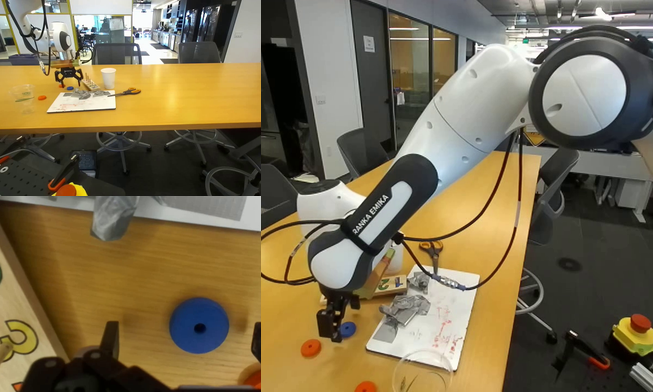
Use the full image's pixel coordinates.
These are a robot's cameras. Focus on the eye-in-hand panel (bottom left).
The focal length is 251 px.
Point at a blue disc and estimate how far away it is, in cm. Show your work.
Location: (187, 336)
Endpoints: (169, 325), (229, 325)
Apparent span = 229 - 169 = 60 px
Real span: about 3.7 cm
Distance from the camera = focal length * real span / apparent span = 251 * 3.7 / 60 = 15.5 cm
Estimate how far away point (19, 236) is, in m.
0.149
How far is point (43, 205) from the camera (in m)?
0.138
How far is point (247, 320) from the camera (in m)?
0.163
